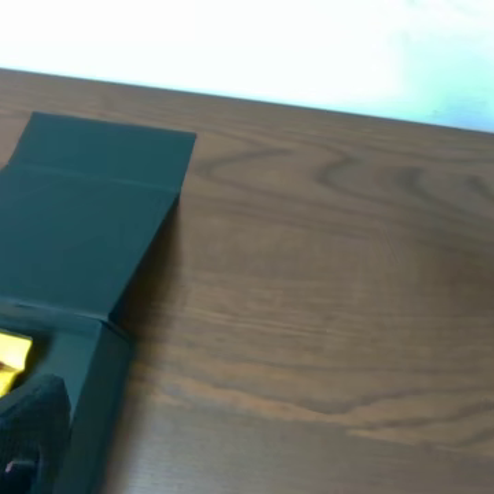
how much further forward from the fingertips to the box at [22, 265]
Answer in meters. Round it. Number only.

0.27

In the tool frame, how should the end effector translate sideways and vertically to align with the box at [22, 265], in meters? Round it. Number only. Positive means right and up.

(-0.22, -0.10)

